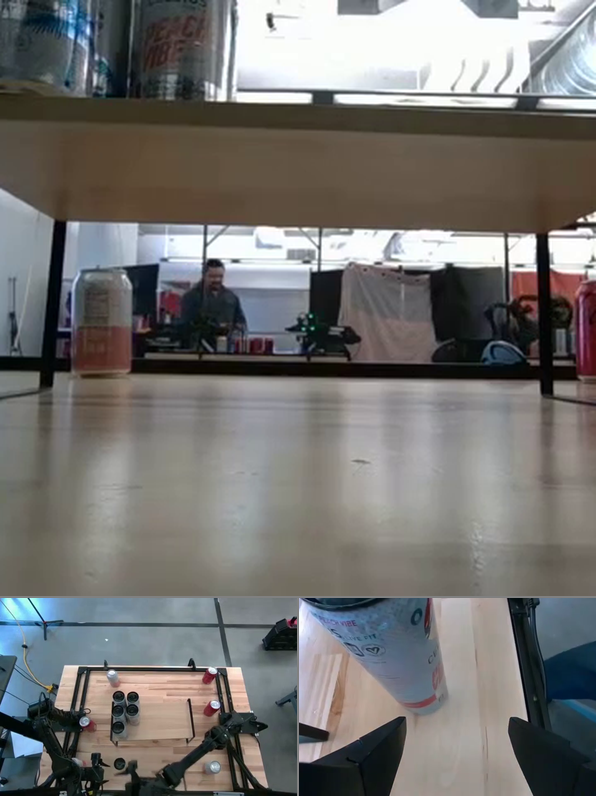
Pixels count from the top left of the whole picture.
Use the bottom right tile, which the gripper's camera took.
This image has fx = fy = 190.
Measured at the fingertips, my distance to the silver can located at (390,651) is 0.057 meters.
